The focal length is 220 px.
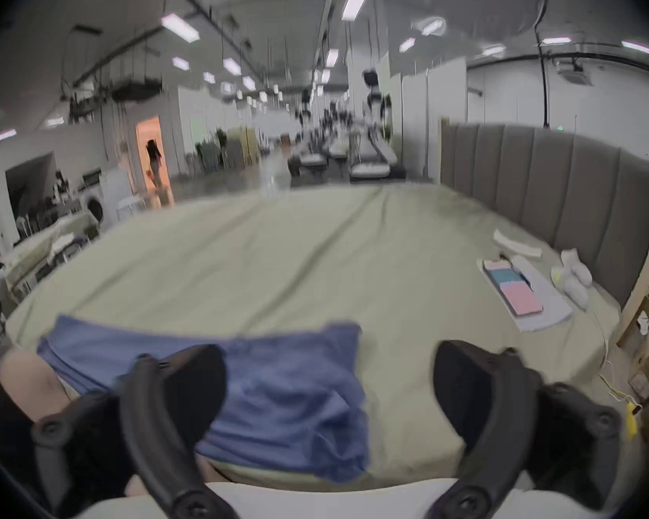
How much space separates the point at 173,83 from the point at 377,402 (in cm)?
1033.6

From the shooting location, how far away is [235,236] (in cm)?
61.2

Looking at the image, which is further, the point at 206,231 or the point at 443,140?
the point at 443,140

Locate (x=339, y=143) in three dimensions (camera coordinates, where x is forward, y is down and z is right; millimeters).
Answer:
(5022, -2907, 363)

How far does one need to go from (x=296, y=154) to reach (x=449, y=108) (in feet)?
9.025

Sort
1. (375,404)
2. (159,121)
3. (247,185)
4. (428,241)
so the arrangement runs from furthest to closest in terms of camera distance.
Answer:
(159,121), (247,185), (428,241), (375,404)

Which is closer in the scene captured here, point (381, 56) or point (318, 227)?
point (318, 227)

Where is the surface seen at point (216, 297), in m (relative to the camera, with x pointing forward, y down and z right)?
(0.374, 0.073, -0.199)

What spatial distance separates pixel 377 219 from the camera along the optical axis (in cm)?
66.1

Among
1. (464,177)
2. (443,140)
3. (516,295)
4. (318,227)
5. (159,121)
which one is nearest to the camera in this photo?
(516,295)

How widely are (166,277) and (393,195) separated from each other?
0.873 m

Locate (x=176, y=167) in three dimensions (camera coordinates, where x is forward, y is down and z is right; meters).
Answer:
(5.998, -3.066, -5.055)

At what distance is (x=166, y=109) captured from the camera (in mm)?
4866

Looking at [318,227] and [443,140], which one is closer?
[318,227]

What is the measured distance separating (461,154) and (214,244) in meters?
1.090

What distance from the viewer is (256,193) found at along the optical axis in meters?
1.081

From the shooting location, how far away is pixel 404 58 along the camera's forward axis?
633.6 cm

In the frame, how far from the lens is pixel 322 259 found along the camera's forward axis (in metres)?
0.478

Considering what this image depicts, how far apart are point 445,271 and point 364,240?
0.212m

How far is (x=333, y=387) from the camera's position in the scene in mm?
224

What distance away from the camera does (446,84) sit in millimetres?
1989

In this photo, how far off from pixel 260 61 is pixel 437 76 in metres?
7.483

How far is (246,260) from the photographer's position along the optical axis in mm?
487
